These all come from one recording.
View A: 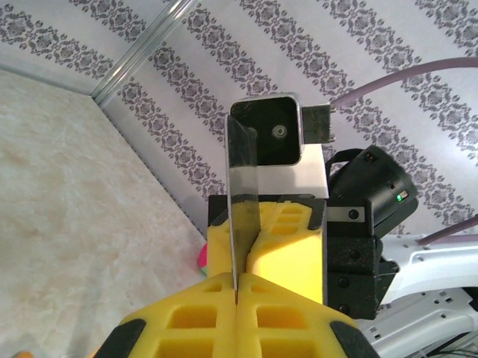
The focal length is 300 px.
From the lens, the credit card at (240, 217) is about 98 mm away.
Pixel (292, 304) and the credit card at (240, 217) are 35 mm apart.
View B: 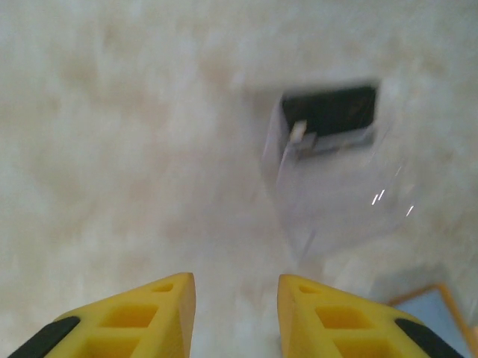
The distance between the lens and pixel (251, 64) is 318 mm.
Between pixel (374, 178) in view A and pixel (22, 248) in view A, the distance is 375 mm.
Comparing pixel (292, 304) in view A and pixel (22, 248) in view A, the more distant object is pixel (22, 248) in view A.
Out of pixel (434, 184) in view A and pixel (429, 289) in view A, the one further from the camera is pixel (434, 184) in view A.
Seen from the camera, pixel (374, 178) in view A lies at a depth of 231 mm.
